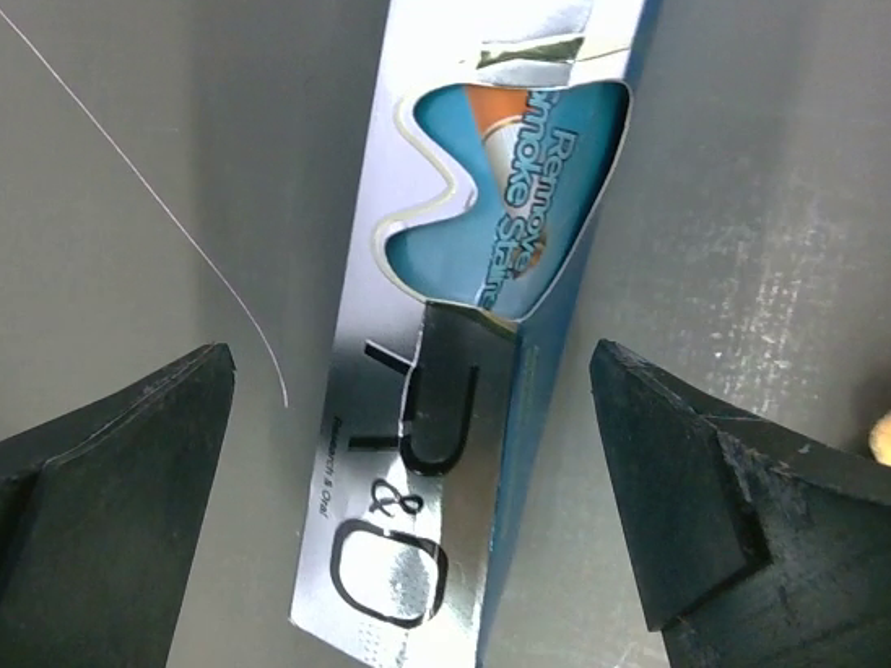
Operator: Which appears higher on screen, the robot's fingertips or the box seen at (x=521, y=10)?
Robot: The box seen at (x=521, y=10).
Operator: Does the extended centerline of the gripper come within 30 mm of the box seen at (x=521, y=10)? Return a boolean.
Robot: False
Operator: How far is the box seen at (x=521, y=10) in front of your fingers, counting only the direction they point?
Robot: 2.3 cm.
